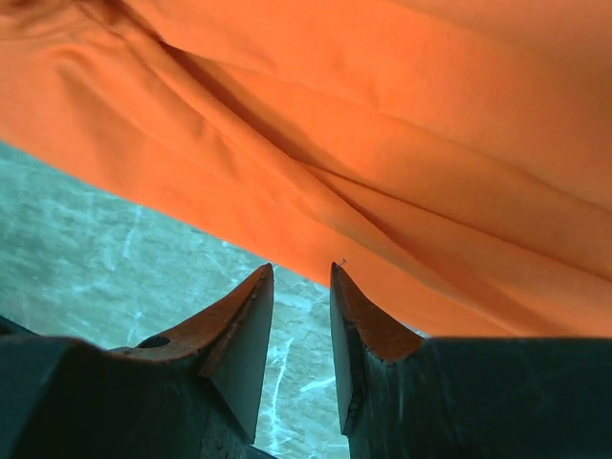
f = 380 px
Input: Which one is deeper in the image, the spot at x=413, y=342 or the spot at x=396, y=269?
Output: spot at x=396, y=269
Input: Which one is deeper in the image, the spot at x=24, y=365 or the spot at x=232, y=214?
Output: spot at x=232, y=214
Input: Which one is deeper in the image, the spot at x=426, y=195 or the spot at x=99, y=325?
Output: spot at x=99, y=325
